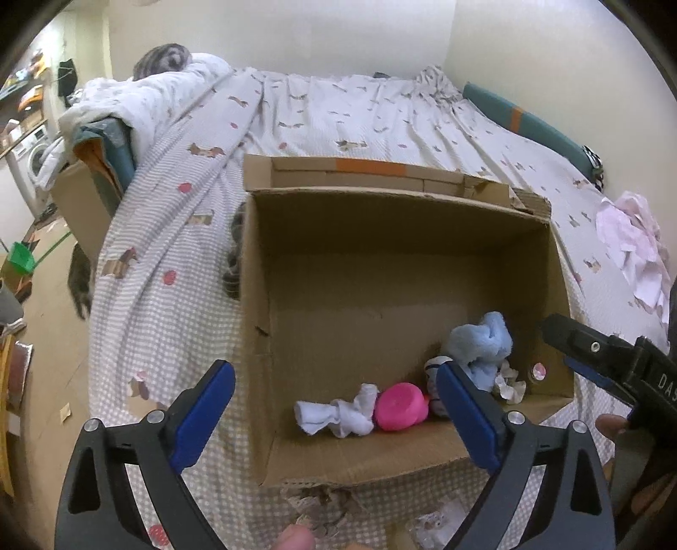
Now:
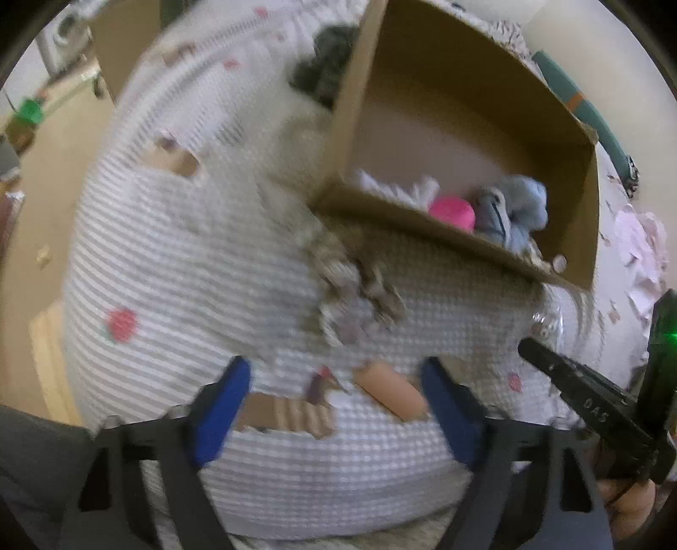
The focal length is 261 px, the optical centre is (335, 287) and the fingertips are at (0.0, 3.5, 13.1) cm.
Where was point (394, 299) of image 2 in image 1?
[353, 503]
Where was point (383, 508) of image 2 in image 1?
out of view
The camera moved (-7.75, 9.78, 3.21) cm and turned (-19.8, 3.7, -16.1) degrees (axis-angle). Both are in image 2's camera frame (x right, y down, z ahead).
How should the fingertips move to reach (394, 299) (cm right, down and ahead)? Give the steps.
Match in image 1: (353, 503)
Lens distortion: too large to triangulate
Estimated depth ≈ 17.5 cm
Right of the camera = (x - centre x) · depth / focal length = (394 - 335) · 17.5 / 261 = 4.0 cm
Down from the camera = (y - centre y) · depth / focal length = (299 - 287) · 17.5 / 261 = 0.8 cm
From the fingertips = (right, down, depth) - fingertips = (4.0, 0.8, 17.5) - (0.0, 3.5, 13.1) = (4.0, -2.7, 4.4) cm
Would the fingertips close on that exact spot? no
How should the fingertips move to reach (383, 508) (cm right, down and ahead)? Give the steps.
Match in image 1: out of view, so can't triangulate
Estimated depth ≈ 14.1 cm
Right of the camera ≈ 3.6 cm
Down from the camera ≈ 16.5 cm
From the fingertips = (right, down, depth) - fingertips = (3.6, 16.5, 14.1) - (0.0, 3.5, 13.1) = (3.6, 13.0, 1.0) cm
Would the fingertips close on that exact spot? no
